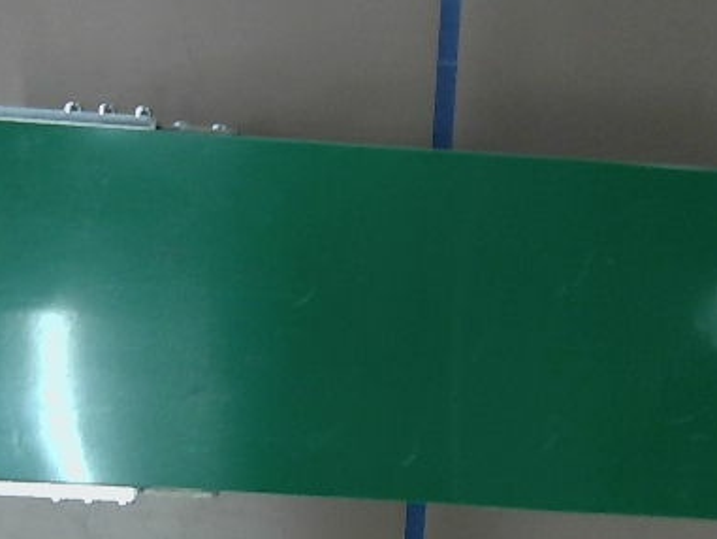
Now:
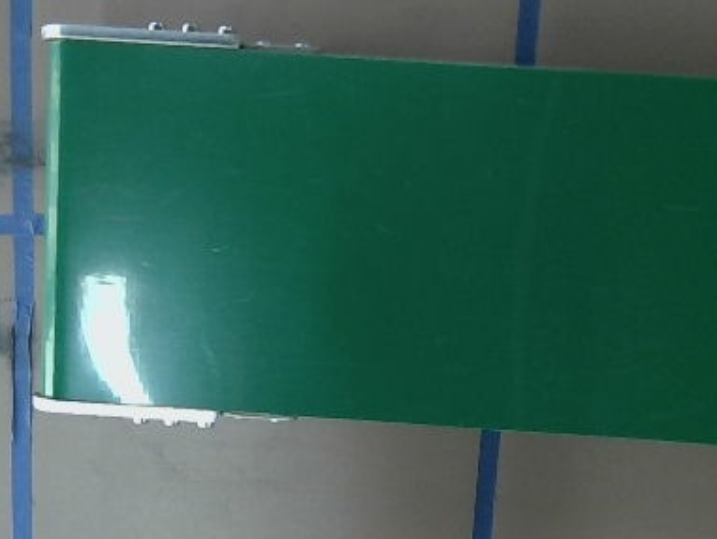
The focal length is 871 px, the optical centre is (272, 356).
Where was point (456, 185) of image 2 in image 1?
[372, 263]
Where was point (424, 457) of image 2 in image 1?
[350, 524]
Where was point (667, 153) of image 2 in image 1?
[575, 232]
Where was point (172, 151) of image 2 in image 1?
[88, 230]
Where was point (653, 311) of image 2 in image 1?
[566, 385]
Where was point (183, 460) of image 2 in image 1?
[108, 532]
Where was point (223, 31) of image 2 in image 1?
[139, 112]
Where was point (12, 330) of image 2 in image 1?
out of view
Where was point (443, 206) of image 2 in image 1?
[359, 283]
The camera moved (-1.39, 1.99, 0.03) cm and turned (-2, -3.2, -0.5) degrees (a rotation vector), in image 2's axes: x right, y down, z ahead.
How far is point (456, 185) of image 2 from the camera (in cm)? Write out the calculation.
Match in image 1: (372, 263)
Lens distortion: small
With the camera's turn undone = (372, 263) rotated by (2, 3.2, 0.5) degrees = (423, 232)
Parallax in y = 232 - 185 = 47 px
Pixels from centre = 232 - 356 = -124 px
Depth = (focal length * move down - pixels from centre * move ahead) / parallax = (871 * 1.99 - (-124) * 0.03) / 47 = (1733.29 - (-3.72)) / 47 = 1737.01 / 47 = 37.0 cm
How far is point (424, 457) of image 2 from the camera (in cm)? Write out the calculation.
Match in image 1: (350, 524)
Lens distortion: small
With the camera's turn undone = (350, 524) rotated by (2, 3.2, 0.5) degrees = (397, 495)
Parallax in y = 495 - 457 = 38 px
Pixels from centre = 495 - 356 = 139 px
Depth = (focal length * move down - pixels from centre * move ahead) / parallax = (871 * 1.99 - 139 * 0.03) / 38 = (1733.29 - 4.17) / 38 = 1729.12 / 38 = 45.5 cm
